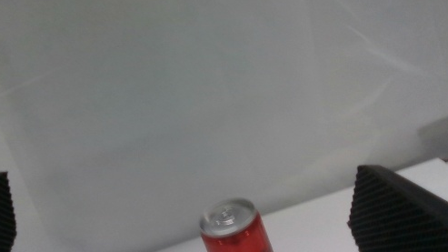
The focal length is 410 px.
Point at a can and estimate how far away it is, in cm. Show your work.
Position in the image: (233, 233)
Endpoints: (200, 225), (263, 225)
Apparent size = 263 - 200 = 63 px
Real size: about 5.0 cm
Depth = focal length * real size / apparent size = 410 * 5.0 / 63 = 32.5 cm
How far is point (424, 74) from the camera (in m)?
0.598
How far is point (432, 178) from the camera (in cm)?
54.2
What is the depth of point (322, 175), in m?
0.622
